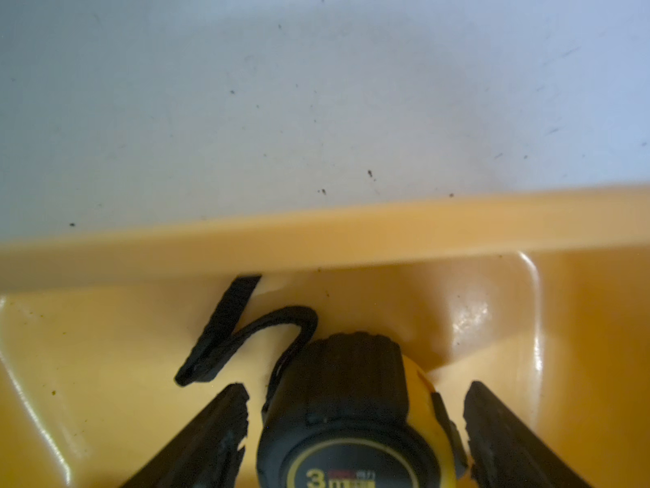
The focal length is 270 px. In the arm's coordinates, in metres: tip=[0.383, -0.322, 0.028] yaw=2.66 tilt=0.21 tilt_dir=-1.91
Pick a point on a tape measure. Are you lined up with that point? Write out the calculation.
Tape measure: pixel (350, 414)
Spot straight below the gripper: (356, 395)
Error right in the picture ~ -0.001 m
Error up in the picture ~ 0.014 m, ignoring height (the point only appears below the landing spot because of the viewpoint)
Picture right, in the arm's axes = (cos(yaw), sin(yaw)) = (cos(2.66), sin(2.66)) = (-0.886, 0.463)
Picture up, in the arm's axes = (-sin(yaw), cos(yaw)) = (-0.463, -0.886)
Move = error right * picture right + error up * picture up = -0.001 * (-0.886, 0.463) + 0.014 * (-0.463, -0.886) = (-0.006, -0.013) m
Target = tip + move = (0.383, -0.322) + (-0.006, -0.013) = (0.377, -0.335) m
Length of the move = sqrt((-0.006)**2 + (-0.013)**2) = 0.014 m
Lined up (within 0.02 m)? 0.014 < 0.02, so yes
